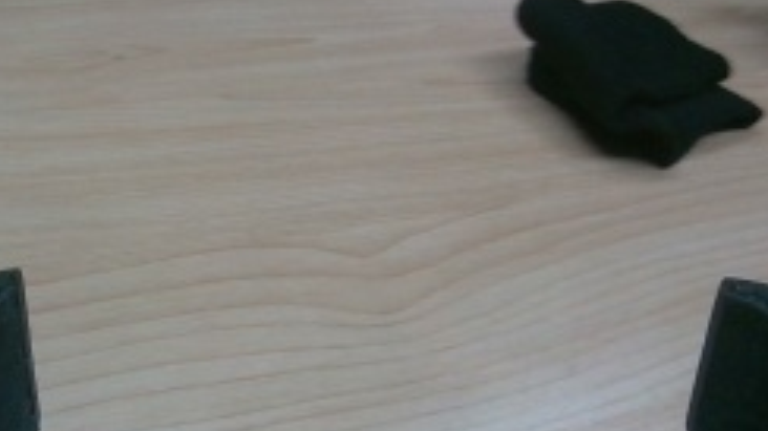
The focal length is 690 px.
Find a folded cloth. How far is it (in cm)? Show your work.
Location: (627, 73)
Edge pixels: (518, 7), (710, 134)
Span in pixels = sqrt((710 - 518)^2 + (134 - 7)^2) = 230 px
True span ≈ 9.4 cm
Depth = focal length * true span / span in pixels = 690 * 9.4 / 230 = 28.2 cm
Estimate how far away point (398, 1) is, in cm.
38.3
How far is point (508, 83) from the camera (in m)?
0.311
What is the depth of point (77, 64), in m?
0.298
